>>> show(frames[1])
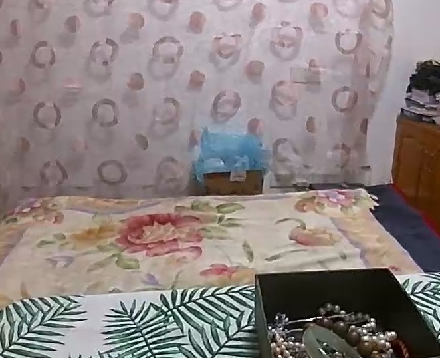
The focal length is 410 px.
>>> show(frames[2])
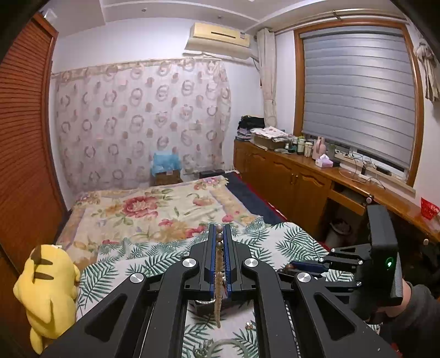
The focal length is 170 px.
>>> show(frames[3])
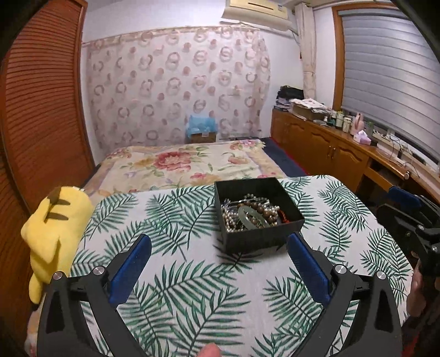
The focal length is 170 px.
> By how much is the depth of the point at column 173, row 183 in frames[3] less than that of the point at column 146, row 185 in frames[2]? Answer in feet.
3.8
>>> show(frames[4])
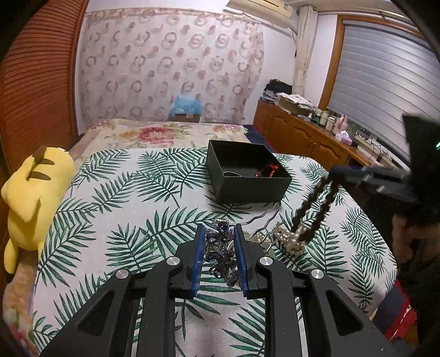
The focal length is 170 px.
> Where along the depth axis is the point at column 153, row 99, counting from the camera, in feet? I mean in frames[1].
6.9
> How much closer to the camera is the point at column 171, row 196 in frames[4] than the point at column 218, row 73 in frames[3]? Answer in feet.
4.8
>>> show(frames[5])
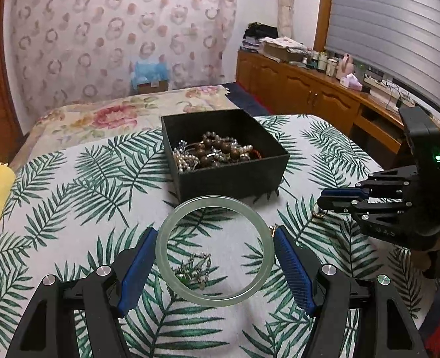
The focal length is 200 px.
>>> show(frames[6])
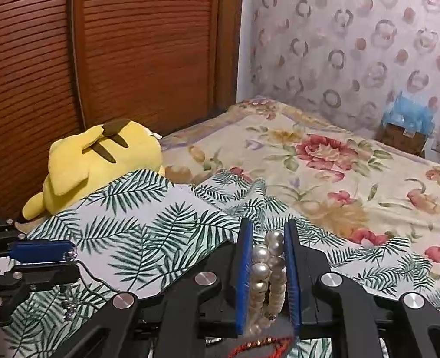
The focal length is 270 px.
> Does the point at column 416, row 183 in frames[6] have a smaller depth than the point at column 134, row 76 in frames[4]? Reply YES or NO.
YES
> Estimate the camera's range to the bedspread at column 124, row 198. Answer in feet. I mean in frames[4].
0.8
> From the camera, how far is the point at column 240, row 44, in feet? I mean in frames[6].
7.0
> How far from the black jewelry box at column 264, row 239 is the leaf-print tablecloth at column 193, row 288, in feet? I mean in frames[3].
0.4
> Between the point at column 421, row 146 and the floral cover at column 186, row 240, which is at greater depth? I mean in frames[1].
point at column 421, row 146
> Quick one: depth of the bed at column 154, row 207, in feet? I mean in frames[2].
3.7
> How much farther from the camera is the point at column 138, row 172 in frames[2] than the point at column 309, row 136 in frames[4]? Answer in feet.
1.7
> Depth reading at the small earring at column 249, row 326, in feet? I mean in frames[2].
0.8
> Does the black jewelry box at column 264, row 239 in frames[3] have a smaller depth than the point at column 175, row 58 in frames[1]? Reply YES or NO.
YES
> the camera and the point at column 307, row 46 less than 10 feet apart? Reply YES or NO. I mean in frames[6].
YES
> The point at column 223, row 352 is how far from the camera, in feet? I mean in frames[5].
0.4
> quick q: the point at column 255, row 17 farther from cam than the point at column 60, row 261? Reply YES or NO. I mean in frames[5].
YES
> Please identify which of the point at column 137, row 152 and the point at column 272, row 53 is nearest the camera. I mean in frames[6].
point at column 137, row 152
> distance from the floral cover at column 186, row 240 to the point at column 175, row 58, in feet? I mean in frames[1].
3.9
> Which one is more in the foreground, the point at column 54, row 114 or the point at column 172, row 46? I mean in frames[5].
point at column 54, row 114
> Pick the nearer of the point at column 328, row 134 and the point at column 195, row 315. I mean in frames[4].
point at column 195, row 315
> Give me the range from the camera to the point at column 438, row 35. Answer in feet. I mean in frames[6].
3.7
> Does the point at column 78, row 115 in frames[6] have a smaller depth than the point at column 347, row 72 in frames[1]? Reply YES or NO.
YES
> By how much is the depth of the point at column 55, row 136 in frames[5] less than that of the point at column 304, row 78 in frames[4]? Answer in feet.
3.0
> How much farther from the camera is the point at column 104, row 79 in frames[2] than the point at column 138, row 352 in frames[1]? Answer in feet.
3.2
